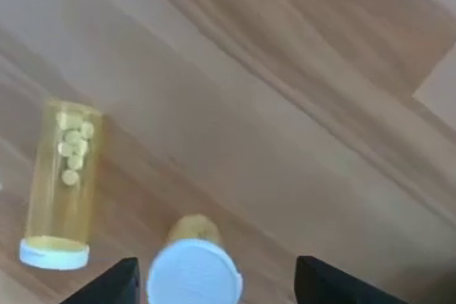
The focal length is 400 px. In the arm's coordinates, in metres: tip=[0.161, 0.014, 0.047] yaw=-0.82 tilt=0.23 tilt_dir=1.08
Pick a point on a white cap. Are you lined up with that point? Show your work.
White cap: at (195, 284)
Spot straight below the gripper: (225, 269)
Error right in the image ≈ -0.008 m
Error up in the image ≈ -0.005 m
Image right, in the arm's axes = (cos(yaw), sin(yaw)) = (cos(-0.82), sin(-0.82)) = (0.682, -0.731)
Image up, in the arm's axes = (-sin(yaw), cos(yaw)) = (0.731, 0.682)
Move = error right × image right + error up × image up = -0.008 × (0.682, -0.731) + (-0.005) × (0.731, 0.682) = (-0.009, 0.002) m
New position = tip + move = (0.161, 0.014) + (-0.009, 0.002) = (0.152, 0.016) m
Distance to move = √((-0.009)² + 0.002²) = 0.009 m
Lined up (within 0.02 m)? 0.009 < 0.02, so yes
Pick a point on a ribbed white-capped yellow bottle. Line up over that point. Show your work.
Ribbed white-capped yellow bottle: at (56, 242)
Spot straight below the gripper: (225, 269)
Error right in the image ≈ -0.067 m
Error up in the image ≈ -0.004 m
Image right, in the arm's axes = (cos(yaw), sin(yaw)) = (cos(-0.82), sin(-0.82)) = (0.682, -0.731)
Image up, in the arm's axes = (-sin(yaw), cos(yaw)) = (0.731, 0.682)
Move = error right × image right + error up × image up = -0.067 × (0.682, -0.731) + (-0.004) × (0.731, 0.682) = (-0.049, 0.046) m
New position = tip + move = (0.161, 0.014) + (-0.049, 0.046) = (0.112, 0.060) m
Distance to move = √((-0.049)² + 0.046²) = 0.067 m
Lined up to begin with (within 0.02 m)? 0.067 ≥ 0.02, so no
